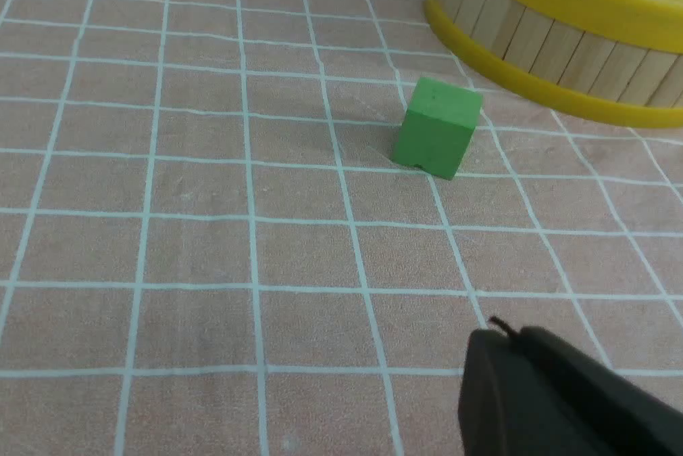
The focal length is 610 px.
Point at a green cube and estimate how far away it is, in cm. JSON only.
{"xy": [437, 128], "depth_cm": 30.1}
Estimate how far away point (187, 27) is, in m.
0.387
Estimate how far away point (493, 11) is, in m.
0.373
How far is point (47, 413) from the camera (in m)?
0.204
